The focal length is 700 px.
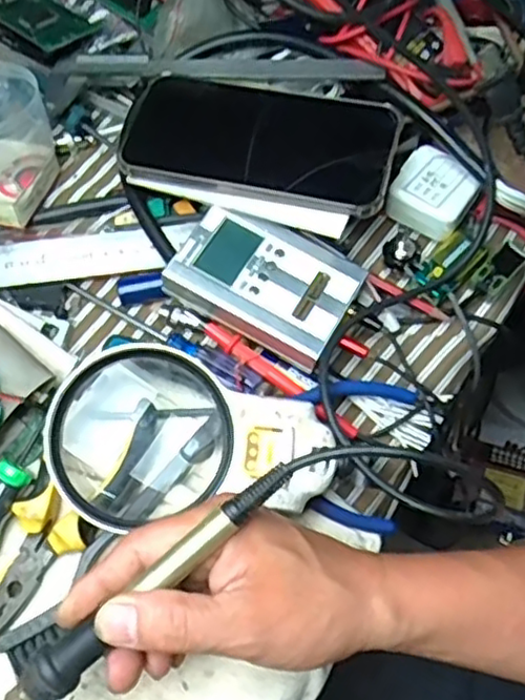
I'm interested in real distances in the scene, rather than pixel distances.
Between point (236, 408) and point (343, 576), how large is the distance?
10.3 centimetres

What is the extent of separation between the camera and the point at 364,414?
0.411m

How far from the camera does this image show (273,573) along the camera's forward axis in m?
0.297

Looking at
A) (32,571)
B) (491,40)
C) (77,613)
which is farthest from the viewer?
(491,40)

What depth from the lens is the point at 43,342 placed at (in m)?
0.408

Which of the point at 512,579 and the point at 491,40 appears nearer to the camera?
the point at 512,579

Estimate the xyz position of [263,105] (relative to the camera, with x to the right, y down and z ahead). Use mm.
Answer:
(0, -157, 452)

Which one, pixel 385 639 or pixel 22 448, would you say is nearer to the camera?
pixel 385 639

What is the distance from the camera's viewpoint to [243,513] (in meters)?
0.291

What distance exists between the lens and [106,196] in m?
0.469

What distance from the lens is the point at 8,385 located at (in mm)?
376

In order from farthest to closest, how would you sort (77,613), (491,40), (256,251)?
1. (491,40)
2. (256,251)
3. (77,613)

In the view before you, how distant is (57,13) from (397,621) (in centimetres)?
44.3

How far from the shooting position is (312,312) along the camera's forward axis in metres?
0.401

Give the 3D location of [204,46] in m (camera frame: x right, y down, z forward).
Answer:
(-0.039, -0.203, 0.469)

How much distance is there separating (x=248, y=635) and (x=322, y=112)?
12.28 inches

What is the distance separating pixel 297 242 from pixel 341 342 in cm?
6.5

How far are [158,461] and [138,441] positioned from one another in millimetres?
37

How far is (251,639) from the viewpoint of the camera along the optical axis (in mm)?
285

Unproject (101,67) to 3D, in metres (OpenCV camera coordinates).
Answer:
(-0.108, -0.188, 0.466)

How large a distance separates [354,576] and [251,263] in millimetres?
187

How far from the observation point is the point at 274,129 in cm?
46.3

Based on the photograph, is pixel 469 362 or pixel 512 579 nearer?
pixel 512 579
